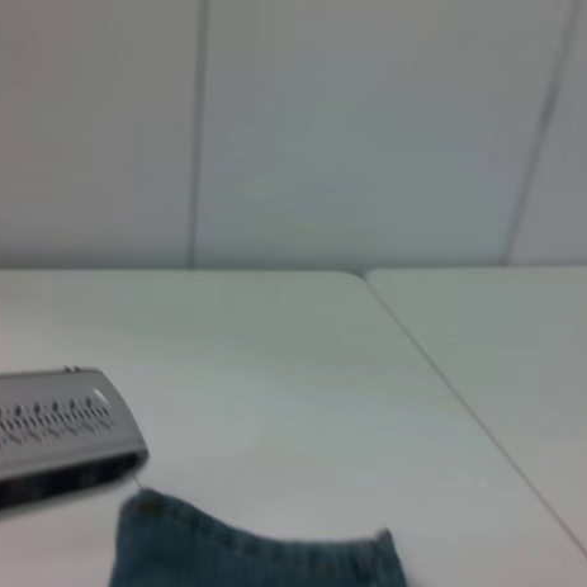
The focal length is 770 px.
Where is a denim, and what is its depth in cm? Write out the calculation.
Position in the image: (181, 558)
Opposite edges: (117, 549), (394, 549)
Apparent size = 394 - 117 = 277 px
Physical size ~ 16.7 cm
Depth = focal length * physical size / apparent size = 770 * 16.7 / 277 = 46.4 cm
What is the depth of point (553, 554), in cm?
51.1
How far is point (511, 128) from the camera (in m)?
0.829
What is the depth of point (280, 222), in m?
0.820
